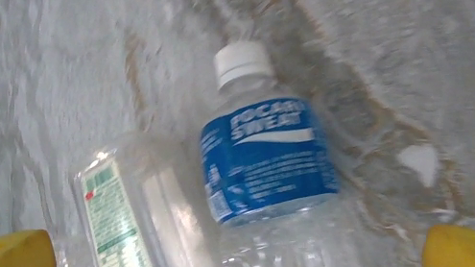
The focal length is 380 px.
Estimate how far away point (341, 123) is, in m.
0.213
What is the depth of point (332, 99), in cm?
21.8
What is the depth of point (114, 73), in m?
0.294
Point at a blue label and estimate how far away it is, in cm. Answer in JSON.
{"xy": [265, 152], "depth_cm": 16.4}
